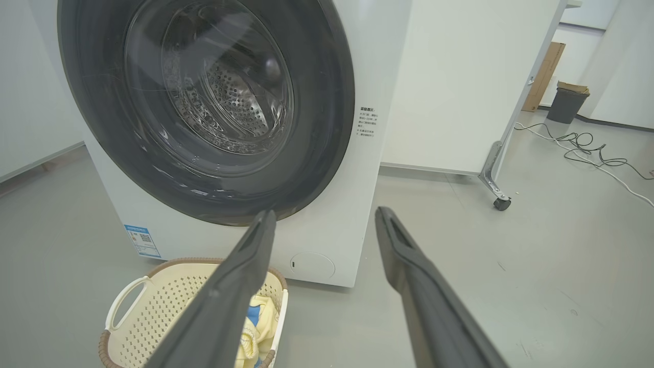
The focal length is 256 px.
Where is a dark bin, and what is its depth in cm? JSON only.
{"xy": [566, 104], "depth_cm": 226.1}
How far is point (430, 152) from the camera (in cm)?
108.9
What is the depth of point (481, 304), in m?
0.648
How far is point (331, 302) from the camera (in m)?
0.626
